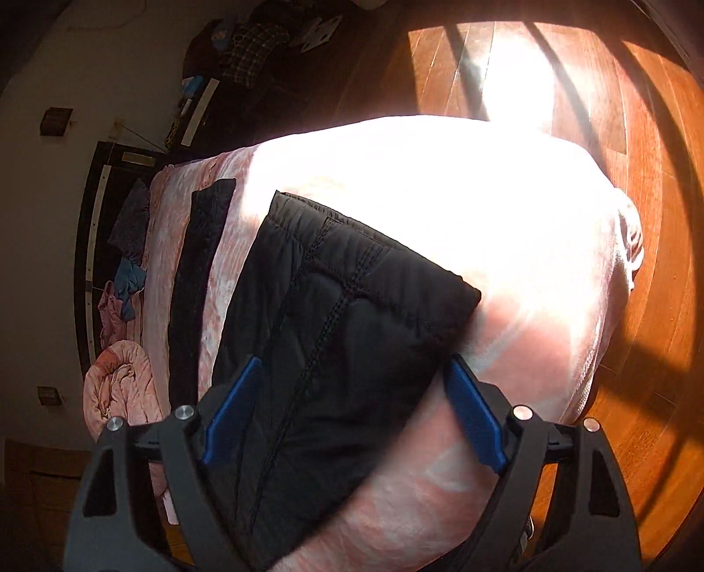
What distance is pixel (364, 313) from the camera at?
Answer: About 4.7 inches.
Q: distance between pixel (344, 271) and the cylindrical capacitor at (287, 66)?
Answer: I don't see the cylindrical capacitor anywhere in the frame.
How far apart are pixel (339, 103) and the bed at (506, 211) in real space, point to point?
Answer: About 42.7 inches.
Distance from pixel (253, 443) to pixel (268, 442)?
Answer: About 0.9 inches.
